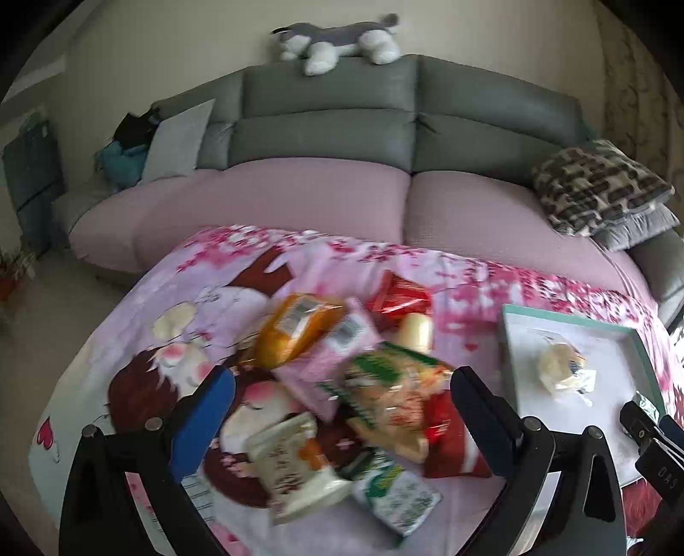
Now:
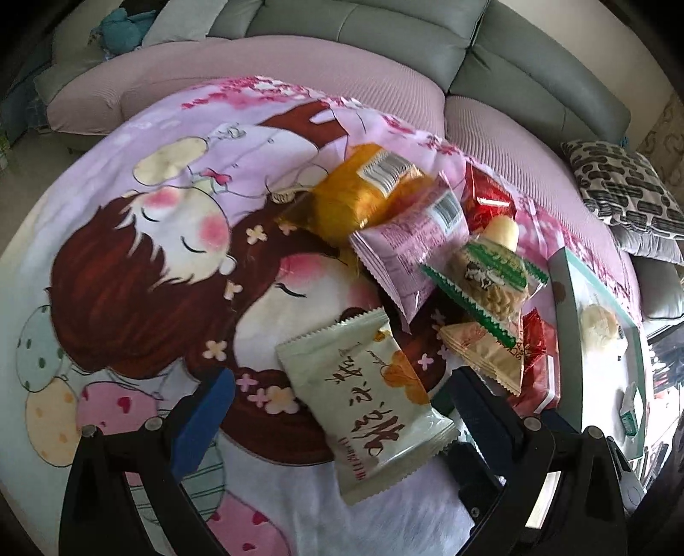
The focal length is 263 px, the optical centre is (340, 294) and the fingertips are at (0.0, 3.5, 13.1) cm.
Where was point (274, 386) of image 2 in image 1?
[243, 462]
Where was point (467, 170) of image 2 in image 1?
[382, 281]
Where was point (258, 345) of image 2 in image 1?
[234, 439]
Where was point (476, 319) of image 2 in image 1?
[357, 413]
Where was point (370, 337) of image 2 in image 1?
[295, 431]
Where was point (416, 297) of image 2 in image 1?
[326, 401]
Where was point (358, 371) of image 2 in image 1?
[285, 451]
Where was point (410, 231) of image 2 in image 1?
[309, 360]
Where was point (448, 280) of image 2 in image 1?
[337, 389]
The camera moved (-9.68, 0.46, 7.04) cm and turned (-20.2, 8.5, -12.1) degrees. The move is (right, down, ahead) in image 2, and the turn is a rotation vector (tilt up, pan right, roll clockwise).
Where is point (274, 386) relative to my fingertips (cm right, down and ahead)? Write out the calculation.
Match in image 1: (243, 462)
Lens distortion: too large to triangulate
Depth ≈ 12.4 cm
Right of the camera ≈ -3.3 cm
Down from the camera ≈ 4.6 cm
From the fingertips = (right, down, depth) - fingertips = (-3.3, 4.6, 12.4) - (0.0, 3.5, 13.1) = (-3.3, 1.1, -0.7) cm
Would the fingertips close on that exact spot? maybe
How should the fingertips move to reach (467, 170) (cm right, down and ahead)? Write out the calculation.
Match in image 1: (382, 281)
Lens distortion: too large to triangulate
Depth ≈ 19.6 cm
Right of the camera ≈ 11.3 cm
Down from the camera ≈ -11.1 cm
From the fingertips = (right, down, depth) - fingertips = (11.3, -11.1, 19.6) - (0.0, 3.5, 13.1) = (11.3, -14.6, 6.5) cm
Would the fingertips close on that exact spot? no
